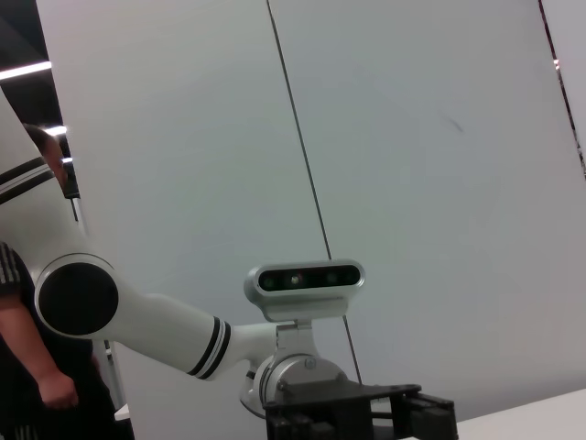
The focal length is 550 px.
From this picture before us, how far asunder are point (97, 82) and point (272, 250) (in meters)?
0.398

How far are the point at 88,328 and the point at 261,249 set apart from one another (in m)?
0.426

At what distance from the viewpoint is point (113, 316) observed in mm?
490

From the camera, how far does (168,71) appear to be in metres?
0.911

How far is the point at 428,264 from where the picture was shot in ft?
2.837

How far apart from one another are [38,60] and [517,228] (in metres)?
3.262

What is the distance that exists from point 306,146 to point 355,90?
0.119m

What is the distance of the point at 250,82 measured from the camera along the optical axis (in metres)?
0.906

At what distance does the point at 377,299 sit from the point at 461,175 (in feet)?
0.768

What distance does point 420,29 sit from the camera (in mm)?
872

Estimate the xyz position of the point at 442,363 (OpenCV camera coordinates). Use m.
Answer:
(0.218, 0.216, 0.847)

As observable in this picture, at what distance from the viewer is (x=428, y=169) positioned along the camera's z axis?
877mm

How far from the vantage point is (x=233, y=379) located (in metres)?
0.886

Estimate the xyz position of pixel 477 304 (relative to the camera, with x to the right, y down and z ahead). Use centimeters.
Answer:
(27.2, 12.7, 85.1)

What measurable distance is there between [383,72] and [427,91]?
75mm

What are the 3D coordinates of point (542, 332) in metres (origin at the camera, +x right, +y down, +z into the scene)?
(0.363, 0.166, 0.836)

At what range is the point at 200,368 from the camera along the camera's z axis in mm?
533

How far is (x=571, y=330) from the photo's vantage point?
83.2cm
